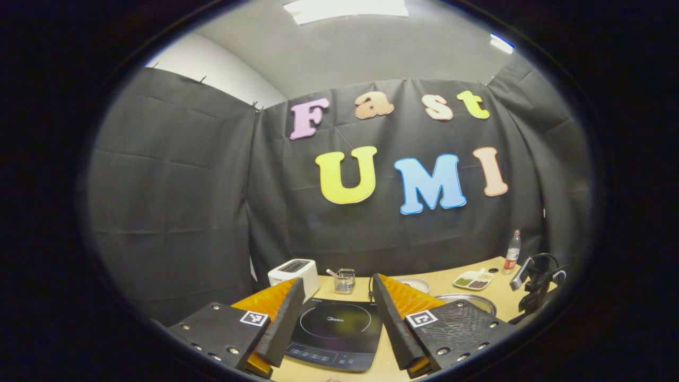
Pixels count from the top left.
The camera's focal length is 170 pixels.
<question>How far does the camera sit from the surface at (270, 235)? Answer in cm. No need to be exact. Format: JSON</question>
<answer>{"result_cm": 98}</answer>
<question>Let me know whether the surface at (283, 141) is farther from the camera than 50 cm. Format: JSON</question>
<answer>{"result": true}</answer>
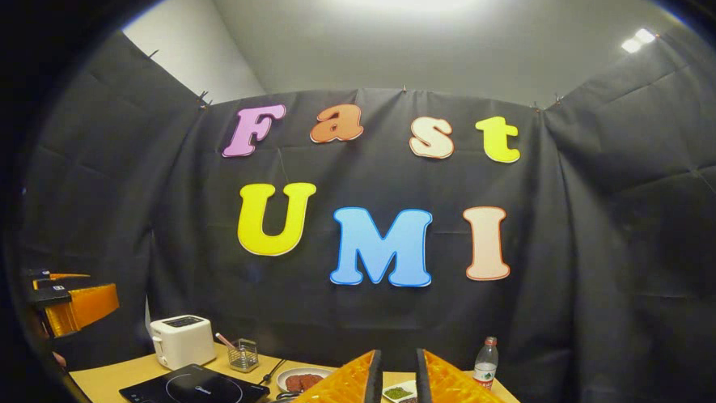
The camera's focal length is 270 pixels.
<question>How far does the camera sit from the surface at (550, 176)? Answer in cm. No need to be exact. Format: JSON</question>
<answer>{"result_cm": 86}</answer>
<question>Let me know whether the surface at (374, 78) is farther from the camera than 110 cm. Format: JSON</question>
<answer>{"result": true}</answer>
